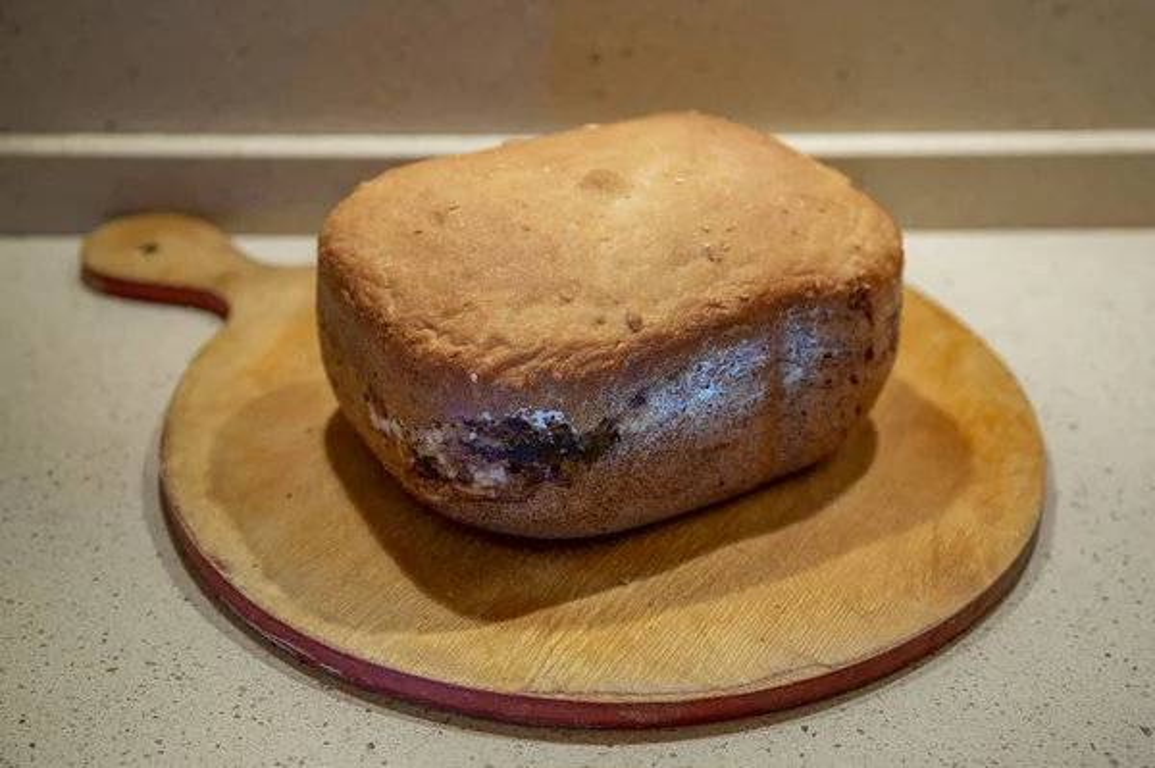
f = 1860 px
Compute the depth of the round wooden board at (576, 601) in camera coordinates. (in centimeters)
The photo places the round wooden board at (576, 601) at a depth of 57.9cm.
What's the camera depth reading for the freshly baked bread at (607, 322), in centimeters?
Along the camera's viewing axis, the freshly baked bread at (607, 322) is 56.7cm out.
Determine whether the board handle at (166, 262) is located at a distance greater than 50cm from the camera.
yep
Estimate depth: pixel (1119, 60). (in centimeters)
The estimated depth of pixel (1119, 60) from the camera is 79.6cm.
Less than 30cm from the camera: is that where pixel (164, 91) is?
nope
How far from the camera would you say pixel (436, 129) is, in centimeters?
The distance between the camera and pixel (436, 129) comes out to 79.9cm.
